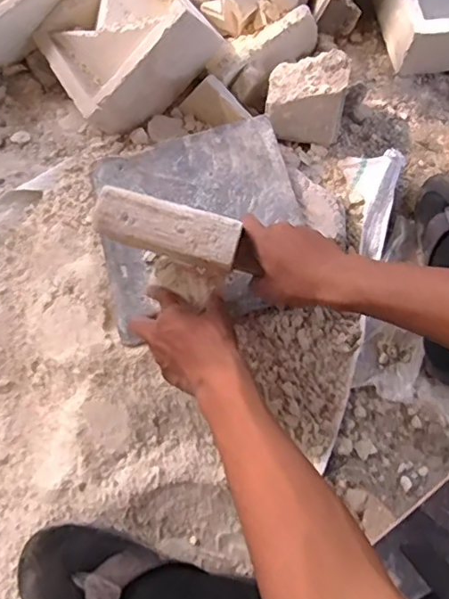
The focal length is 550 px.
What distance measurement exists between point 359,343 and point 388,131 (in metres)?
0.319

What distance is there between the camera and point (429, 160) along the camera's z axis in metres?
0.761

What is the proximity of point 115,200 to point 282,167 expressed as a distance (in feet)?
0.800

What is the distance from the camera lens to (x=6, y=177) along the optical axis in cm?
77.6

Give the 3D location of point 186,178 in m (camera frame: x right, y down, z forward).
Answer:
(-0.048, -0.156, 0.702)

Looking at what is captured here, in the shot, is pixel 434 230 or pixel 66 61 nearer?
pixel 434 230

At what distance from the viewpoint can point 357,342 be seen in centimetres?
68.9

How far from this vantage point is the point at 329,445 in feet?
2.228

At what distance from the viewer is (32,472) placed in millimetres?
650

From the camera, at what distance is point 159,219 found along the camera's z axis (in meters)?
0.541

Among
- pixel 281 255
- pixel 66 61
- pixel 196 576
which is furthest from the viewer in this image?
pixel 66 61

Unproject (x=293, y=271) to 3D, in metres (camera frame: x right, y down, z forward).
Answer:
(0.066, -0.028, 0.526)

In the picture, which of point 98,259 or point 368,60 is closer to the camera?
point 98,259

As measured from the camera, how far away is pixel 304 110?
712 mm

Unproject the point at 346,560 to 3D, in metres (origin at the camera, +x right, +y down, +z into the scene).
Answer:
(0.076, 0.156, 0.363)

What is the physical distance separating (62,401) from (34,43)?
1.702 feet

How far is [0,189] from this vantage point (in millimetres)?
765

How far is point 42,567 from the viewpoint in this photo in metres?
0.604

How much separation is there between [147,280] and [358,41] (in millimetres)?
514

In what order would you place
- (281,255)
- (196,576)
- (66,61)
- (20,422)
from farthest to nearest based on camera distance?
(66,61)
(20,422)
(196,576)
(281,255)

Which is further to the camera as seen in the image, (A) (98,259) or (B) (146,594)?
(A) (98,259)

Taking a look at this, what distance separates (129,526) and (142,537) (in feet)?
0.063

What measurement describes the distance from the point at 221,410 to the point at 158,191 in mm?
319
